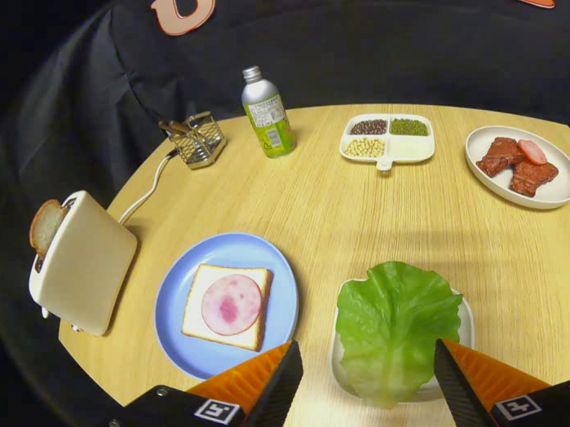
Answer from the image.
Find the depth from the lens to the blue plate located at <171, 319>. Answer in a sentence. The camera is separated from the blue plate located at <171, 319> by 31.0 centimeters.
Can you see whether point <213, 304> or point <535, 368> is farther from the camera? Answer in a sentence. Of the pair point <213, 304> and point <535, 368>, the one farther out is point <213, 304>.
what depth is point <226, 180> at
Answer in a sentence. The camera sees point <226, 180> at a depth of 50.7 centimeters.
